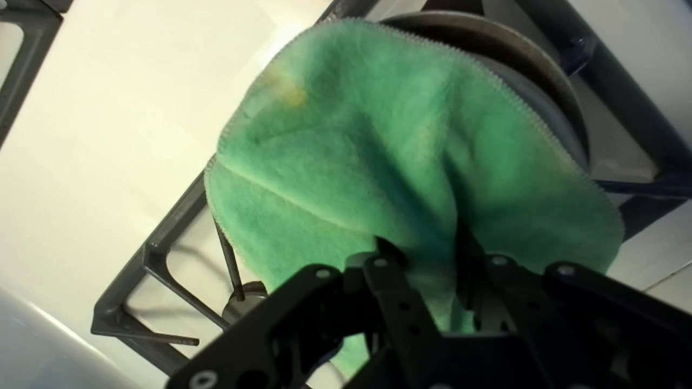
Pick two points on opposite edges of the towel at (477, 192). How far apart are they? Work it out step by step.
Actual size ≈ 16.3 cm
Endpoints: (221, 133), (621, 226)
Apparent size = sqrt((621 - 221)^2 + (226 - 133)^2) = 411 px
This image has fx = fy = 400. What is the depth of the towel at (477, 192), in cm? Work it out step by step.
Distance = focal length * actual size / apparent size = 400 * 16.3 / 411 = 15.9 cm
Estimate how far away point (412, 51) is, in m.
0.15
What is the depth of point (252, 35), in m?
0.28
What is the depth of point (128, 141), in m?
0.32
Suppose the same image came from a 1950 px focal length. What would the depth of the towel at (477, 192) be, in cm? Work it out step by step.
Distance = focal length * actual size / apparent size = 1950 * 16.3 / 411 = 77.3 cm
